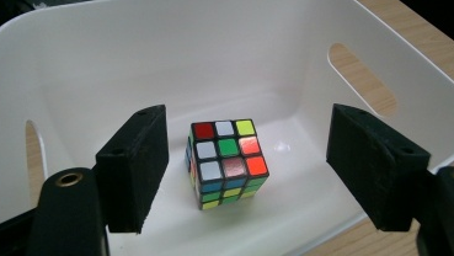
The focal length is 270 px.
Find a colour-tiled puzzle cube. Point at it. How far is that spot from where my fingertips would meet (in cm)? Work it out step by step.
Where the fingertips would meet: pixel (245, 126), depth ≈ 11.4 cm
Colour-tiled puzzle cube: pixel (227, 166), depth ≈ 21.1 cm
Forward = object depth − fingertip depth = 21.1 − 11.4 = 9.7 cm
Right of the fingertips ≈ -0.6 cm
Down from the fingertips ≈ 3.8 cm
Distance = √(forward² + right² + down²) = √(9.7² + (-0.6)² + 3.8²) = 10.4 cm
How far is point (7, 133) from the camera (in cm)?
13.4
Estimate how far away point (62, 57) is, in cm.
18.7
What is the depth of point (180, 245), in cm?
22.5
